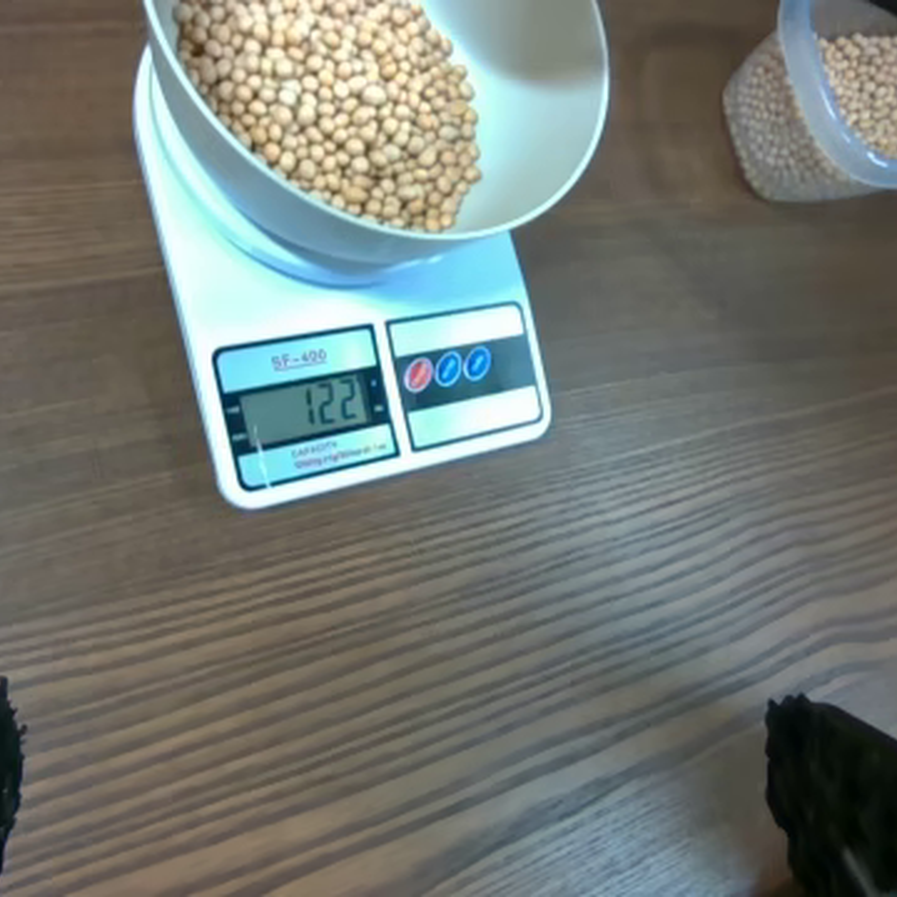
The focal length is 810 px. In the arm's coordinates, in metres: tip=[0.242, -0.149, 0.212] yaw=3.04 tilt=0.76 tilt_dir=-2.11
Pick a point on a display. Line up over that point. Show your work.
Display: at (315, 409)
Where the gripper would land: (186, 660)
Gap right in the image: about 0.042 m
Gap up in the image: about 0.096 m
Image right, in the arm's axes = (cos(yaw), sin(yaw)) = (cos(3.04), sin(3.04)) = (-0.995, 0.101)
Image up, in the arm's axes = (-sin(yaw), cos(yaw)) = (-0.101, -0.995)
Move = gap right * image right + gap up * image up = 0.042 * (-0.995, 0.101) + 0.096 * (-0.101, -0.995) = (-0.051, -0.091) m
Goal = tip + move = (0.242, -0.149) + (-0.051, -0.091) = (0.191, -0.240) m
Length of the move = sqrt((-0.051)^2 + (-0.091)^2) = 0.104 m
Lined up already (within 0.02 m)? 0.104 >= 0.02, so no
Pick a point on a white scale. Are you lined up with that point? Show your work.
White scale: at (370, 372)
Where the gripper would land: (186, 660)
Gap right in the image: about 0.063 m
Gap up in the image: about 0.113 m
Image right, in the arm's axes = (cos(yaw), sin(yaw)) = (cos(3.04), sin(3.04)) = (-0.995, 0.101)
Image up, in the arm's axes = (-sin(yaw), cos(yaw)) = (-0.101, -0.995)
Move = gap right * image right + gap up * image up = 0.063 * (-0.995, 0.101) + 0.113 * (-0.101, -0.995) = (-0.074, -0.106) m
Goal = tip + move = (0.242, -0.149) + (-0.074, -0.106) = (0.168, -0.255) m
Length of the move = sqrt((-0.074)^2 + (-0.106)^2) = 0.129 m
Lined up (within 0.02 m)? 0.129 >= 0.02, so no
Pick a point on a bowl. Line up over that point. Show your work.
Bowl: at (529, 41)
Where the gripper would land: (186, 660)
Gap right in the image: about 0.108 m
Gap up in the image: about 0.241 m
Image right, in the arm's axes = (cos(yaw), sin(yaw)) = (cos(3.04), sin(3.04)) = (-0.995, 0.101)
Image up, in the arm's axes = (-sin(yaw), cos(yaw)) = (-0.101, -0.995)
Move = gap right * image right + gap up * image up = 0.108 * (-0.995, 0.101) + 0.241 * (-0.101, -0.995) = (-0.132, -0.229) m
Goal = tip + move = (0.242, -0.149) + (-0.132, -0.229) = (0.110, -0.378) m
Length of the move = sqrt((-0.132)^2 + (-0.229)^2) = 0.264 m
Lined up already (within 0.02 m)? 0.264 >= 0.02, so no
